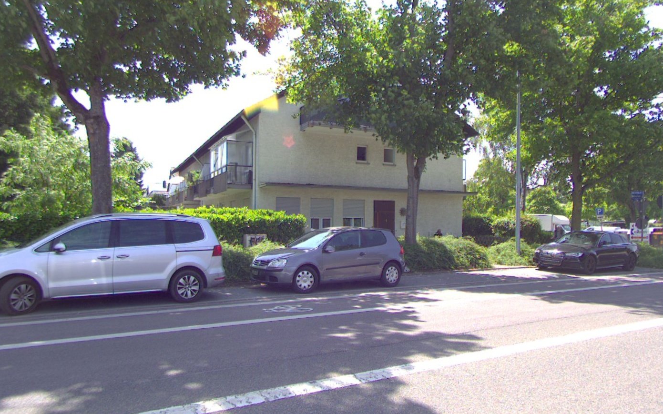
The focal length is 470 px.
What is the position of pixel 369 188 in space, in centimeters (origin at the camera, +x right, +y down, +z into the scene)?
(196, -89, 2473)

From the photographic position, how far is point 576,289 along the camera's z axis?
11.2 meters

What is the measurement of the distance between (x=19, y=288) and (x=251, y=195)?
15.0 metres

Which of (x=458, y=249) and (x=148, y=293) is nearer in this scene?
(x=148, y=293)

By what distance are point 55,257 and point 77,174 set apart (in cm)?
794

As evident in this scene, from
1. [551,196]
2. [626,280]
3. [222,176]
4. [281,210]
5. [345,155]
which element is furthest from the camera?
[551,196]

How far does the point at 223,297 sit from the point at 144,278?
1654 millimetres

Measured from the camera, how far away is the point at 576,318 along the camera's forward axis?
7.42m

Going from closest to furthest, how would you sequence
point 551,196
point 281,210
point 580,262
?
point 580,262
point 281,210
point 551,196

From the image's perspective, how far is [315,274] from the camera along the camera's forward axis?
424 inches

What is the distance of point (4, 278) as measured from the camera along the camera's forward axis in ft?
24.4

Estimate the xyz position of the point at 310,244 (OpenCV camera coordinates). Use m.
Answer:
(-0.51, 0.84, 10.83)

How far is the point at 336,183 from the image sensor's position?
889 inches

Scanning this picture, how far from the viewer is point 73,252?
8.02 metres

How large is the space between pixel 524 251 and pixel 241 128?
13.9 m

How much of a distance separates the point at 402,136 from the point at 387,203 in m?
10.1

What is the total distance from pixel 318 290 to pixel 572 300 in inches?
201

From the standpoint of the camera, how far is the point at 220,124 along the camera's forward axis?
2581 cm

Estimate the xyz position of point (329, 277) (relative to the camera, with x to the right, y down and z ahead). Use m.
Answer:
(-0.07, 1.59, 11.11)

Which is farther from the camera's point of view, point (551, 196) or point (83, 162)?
point (551, 196)

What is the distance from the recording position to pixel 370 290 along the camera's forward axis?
10.8m

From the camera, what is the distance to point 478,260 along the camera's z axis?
677 inches

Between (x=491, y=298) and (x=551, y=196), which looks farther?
(x=551, y=196)
